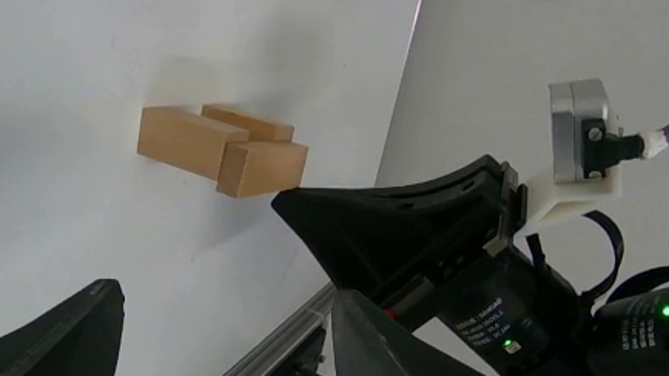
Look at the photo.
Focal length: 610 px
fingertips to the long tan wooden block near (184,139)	162 mm
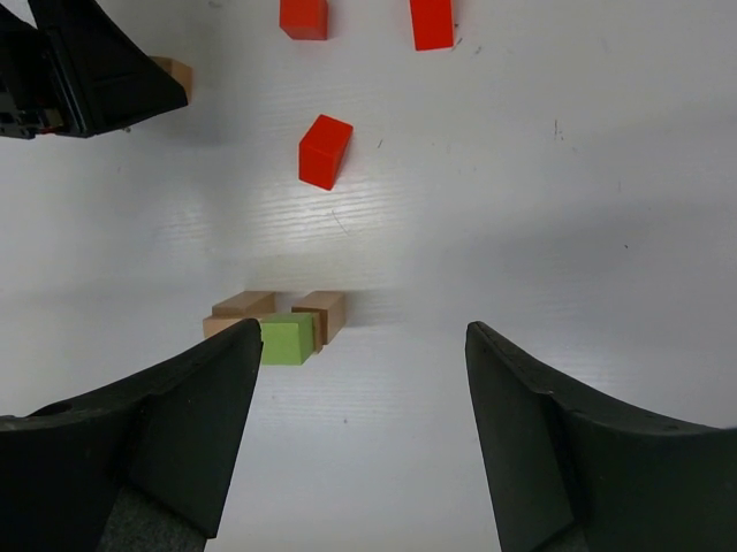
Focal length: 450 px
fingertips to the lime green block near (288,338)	113 mm
